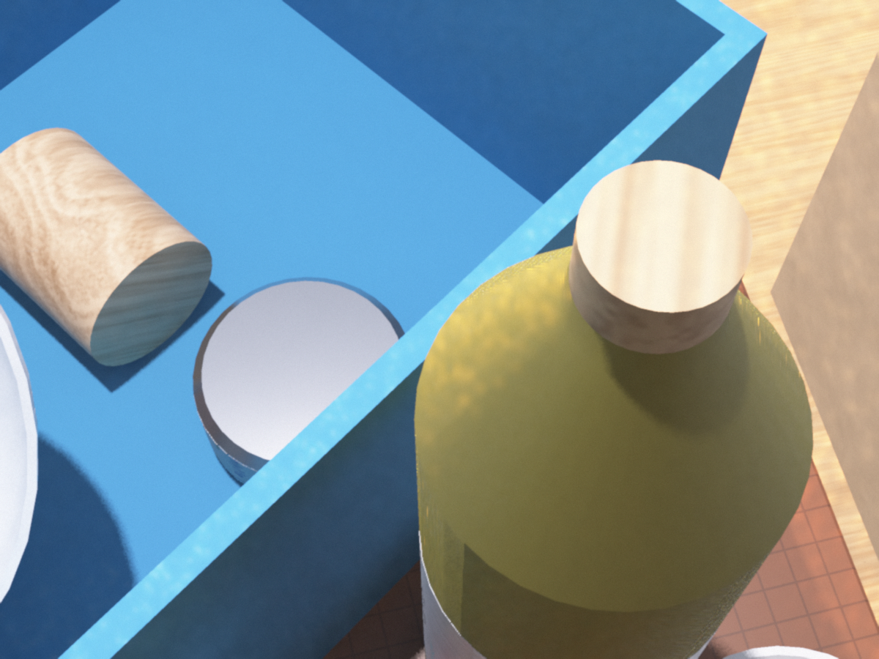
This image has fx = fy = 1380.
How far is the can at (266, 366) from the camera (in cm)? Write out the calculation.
Physical size ≈ 8.0 cm
Endpoints: (203, 426), (352, 286)
Size in the image = √((352 - 203)² + (426 - 286)²) = 204 px
Depth = focal length × physical size / size in the image = 1380 × 8.0 / 204 = 54.1 cm
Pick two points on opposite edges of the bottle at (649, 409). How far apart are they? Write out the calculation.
Physical size ≈ 8.6 cm
Endpoints: (415, 409), (810, 409)
Size in the image = 810 - 415 = 395 px
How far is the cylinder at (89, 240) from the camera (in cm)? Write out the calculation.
Physical size ≈ 6.0 cm
Endpoints: (35, 302), (137, 186)
Size in the image = √((137 - 35)² + (302 - 186)²) = 154 px
Depth = focal length × physical size / size in the image = 1380 × 6.0 / 154 = 53.8 cm
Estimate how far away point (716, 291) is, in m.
0.230
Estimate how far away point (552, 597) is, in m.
0.286
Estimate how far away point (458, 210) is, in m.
0.598
